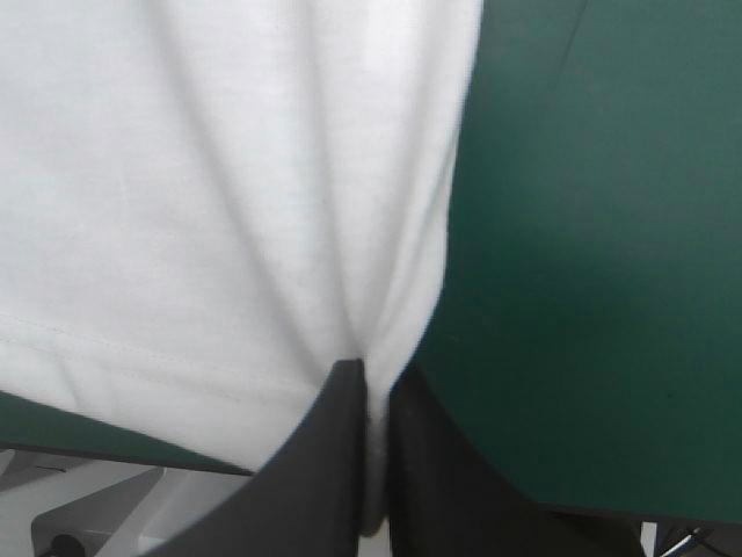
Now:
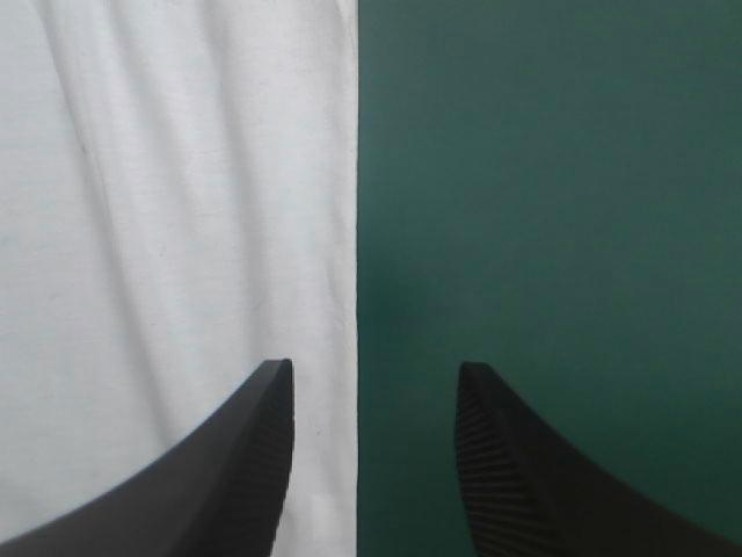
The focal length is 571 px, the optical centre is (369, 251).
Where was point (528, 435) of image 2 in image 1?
on the gripper
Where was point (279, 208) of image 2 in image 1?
out of view
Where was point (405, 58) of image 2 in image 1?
out of view
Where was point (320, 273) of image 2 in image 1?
out of view
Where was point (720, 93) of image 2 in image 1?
out of view
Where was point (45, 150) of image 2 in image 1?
out of view
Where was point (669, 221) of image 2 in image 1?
out of view
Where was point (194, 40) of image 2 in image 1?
out of view
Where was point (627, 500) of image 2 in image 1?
on the gripper
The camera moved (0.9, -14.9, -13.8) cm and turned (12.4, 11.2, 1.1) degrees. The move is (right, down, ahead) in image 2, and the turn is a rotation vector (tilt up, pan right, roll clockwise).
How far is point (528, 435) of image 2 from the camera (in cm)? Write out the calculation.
Match in image 1: it moves with the camera, so can't triangulate
Estimated depth ≈ 8.8 cm
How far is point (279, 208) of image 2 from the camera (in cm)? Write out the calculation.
Match in image 1: out of view, so can't triangulate
Estimated depth ≈ 27.9 cm
